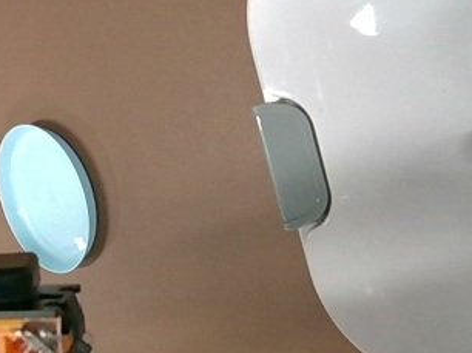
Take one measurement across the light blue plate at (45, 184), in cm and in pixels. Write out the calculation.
Real size ≈ 18.4 cm
Opposite edges: (23, 125), (71, 270)
Size in pixels = √((71 - 23)² + (270 - 125)²) = 153 px
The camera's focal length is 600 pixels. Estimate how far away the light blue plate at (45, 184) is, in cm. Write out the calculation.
Distance from the camera = focal length × real size / size in pixels = 600 × 18.4 / 153 = 72.2 cm
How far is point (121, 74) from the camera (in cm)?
59.3
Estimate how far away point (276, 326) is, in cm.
53.9
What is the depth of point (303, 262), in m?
0.500
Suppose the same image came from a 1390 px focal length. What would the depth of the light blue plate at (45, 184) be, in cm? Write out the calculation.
Distance from the camera = focal length × real size / size in pixels = 1390 × 18.4 / 153 = 167.2 cm
